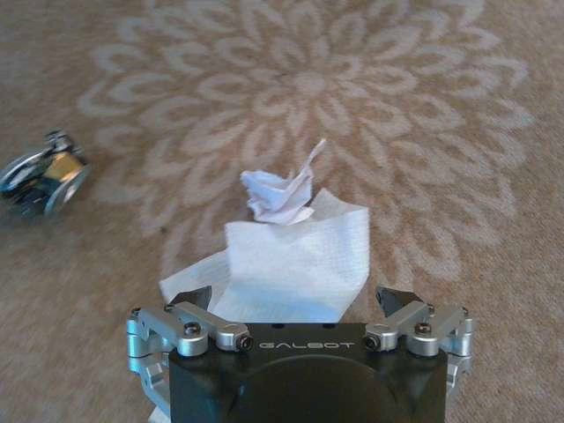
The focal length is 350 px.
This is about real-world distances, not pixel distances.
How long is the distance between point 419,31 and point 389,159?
16.5cm

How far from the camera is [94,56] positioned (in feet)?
1.169

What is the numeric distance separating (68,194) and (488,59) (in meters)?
0.437

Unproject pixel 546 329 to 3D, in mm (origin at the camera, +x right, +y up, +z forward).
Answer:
(222, -95, 281)

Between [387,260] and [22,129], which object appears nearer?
[387,260]

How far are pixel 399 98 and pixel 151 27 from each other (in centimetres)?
27.4

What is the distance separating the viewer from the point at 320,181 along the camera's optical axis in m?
0.318

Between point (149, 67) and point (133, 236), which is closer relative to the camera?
point (133, 236)

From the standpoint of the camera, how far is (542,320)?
0.930ft

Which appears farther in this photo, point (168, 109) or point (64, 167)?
point (168, 109)

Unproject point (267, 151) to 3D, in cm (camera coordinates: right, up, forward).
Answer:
(-1.0, 5.9, 32.6)

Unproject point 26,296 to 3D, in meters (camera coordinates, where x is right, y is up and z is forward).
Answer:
(-0.207, -0.068, 0.282)

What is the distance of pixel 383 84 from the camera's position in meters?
0.352

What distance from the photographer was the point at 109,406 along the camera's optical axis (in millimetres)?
258

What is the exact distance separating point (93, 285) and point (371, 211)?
246 mm

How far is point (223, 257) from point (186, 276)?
34 mm

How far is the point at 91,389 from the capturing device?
262 mm

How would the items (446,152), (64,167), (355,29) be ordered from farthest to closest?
(355,29), (446,152), (64,167)

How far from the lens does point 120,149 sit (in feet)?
1.064

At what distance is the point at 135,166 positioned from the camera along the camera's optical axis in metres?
0.319

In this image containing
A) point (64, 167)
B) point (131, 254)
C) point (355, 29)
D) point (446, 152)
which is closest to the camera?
point (64, 167)

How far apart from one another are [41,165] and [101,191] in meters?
0.059

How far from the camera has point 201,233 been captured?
300 millimetres
